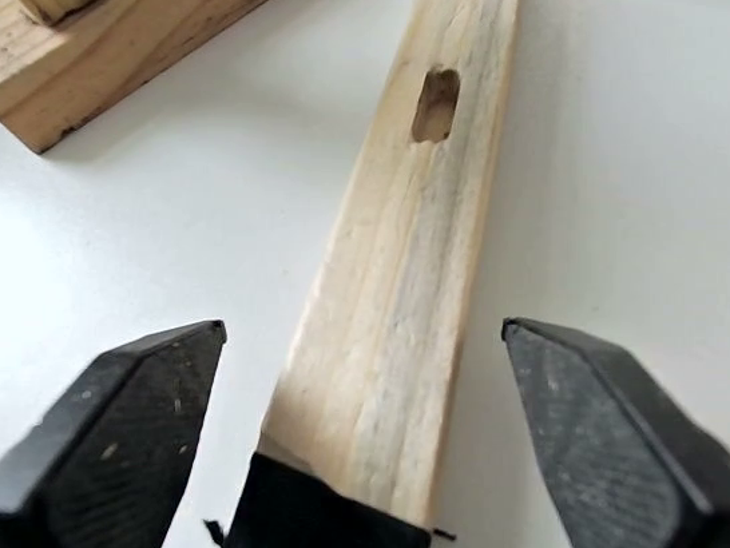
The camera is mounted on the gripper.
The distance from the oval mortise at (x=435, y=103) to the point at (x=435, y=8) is 4.4 centimeters.
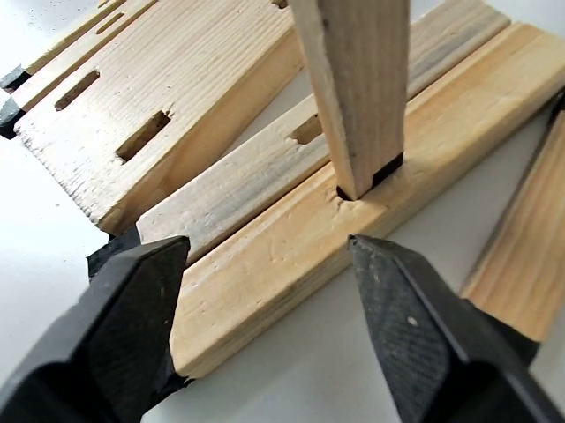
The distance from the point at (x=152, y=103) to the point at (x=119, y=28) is 11.6 centimeters.
